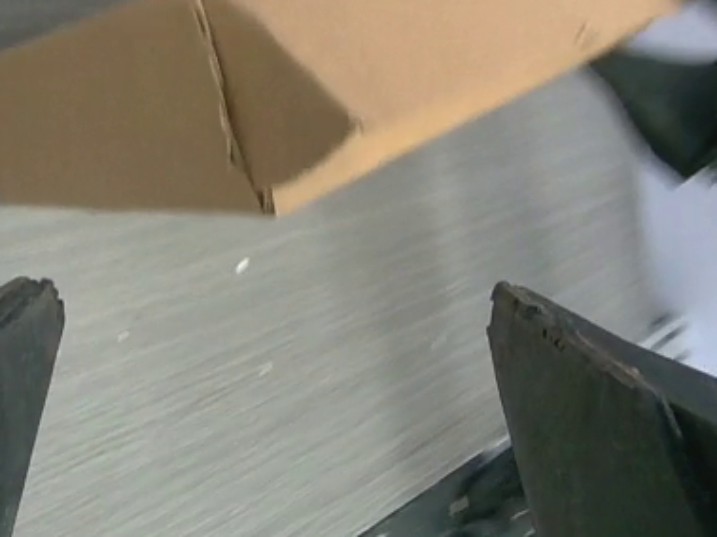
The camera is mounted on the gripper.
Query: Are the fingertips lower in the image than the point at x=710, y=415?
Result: No.
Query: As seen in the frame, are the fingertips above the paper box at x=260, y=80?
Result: No.
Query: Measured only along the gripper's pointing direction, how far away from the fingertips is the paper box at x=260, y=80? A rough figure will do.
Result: The gripper's remaining advance to be level with the paper box at x=260, y=80 is 0.06 m.
